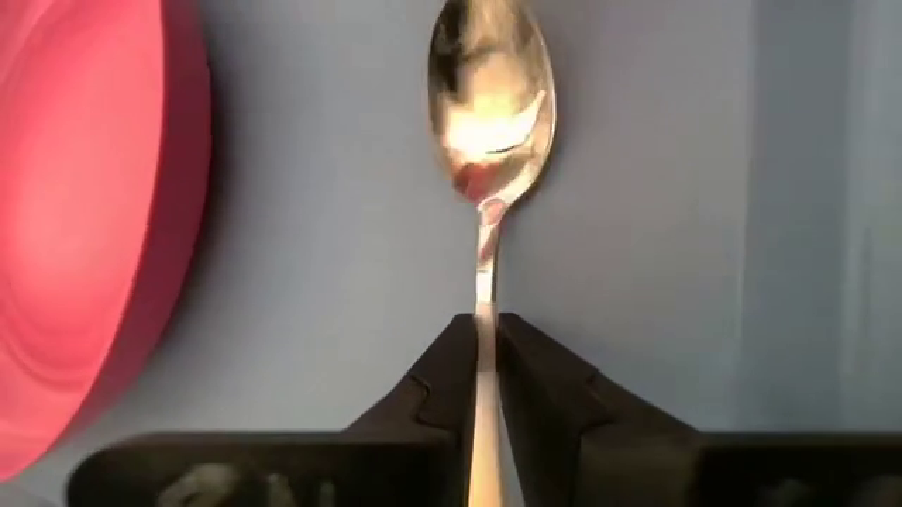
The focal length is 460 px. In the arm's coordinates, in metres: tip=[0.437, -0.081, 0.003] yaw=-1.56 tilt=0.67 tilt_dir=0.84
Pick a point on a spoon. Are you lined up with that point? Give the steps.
Spoon: at (493, 114)
Spot straight below the gripper: (504, 330)
Offset right in the picture ≈ 0.003 m
Offset up in the picture ≈ 0.051 m
Picture right, in the arm's axes = (cos(yaw), sin(yaw)) = (cos(-1.56), sin(-1.56)) = (0.011, -1.000)
Picture up, in the arm's axes = (-sin(yaw), cos(yaw)) = (1.000, 0.011)
Move = offset right * picture right + offset up * picture up = 0.003 * (0.011, -1.000) + 0.051 * (1.000, 0.011) = (0.051, -0.002) m
Target = tip + move = (0.437, -0.081) + (0.051, -0.002) = (0.488, -0.083) m
Distance to move = sqrt(0.051^2 + (-0.002)^2) = 0.051 m
Lined up (within 0.02 m)? 0.051 >= 0.02, so no
